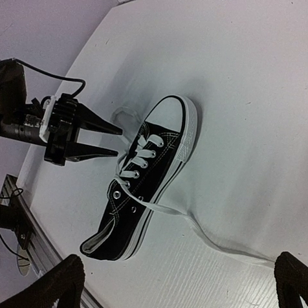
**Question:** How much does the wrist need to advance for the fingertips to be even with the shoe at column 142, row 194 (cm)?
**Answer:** 16.3

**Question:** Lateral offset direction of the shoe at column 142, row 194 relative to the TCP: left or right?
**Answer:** left

